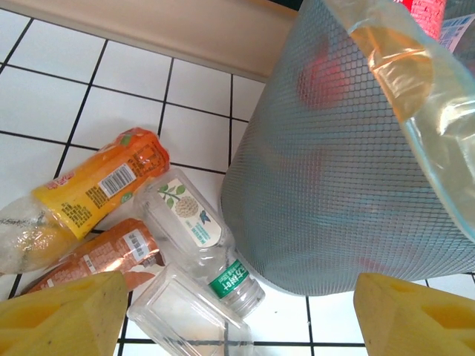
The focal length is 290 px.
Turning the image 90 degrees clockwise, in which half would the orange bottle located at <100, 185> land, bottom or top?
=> Top
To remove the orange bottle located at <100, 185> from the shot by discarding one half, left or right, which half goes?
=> Left
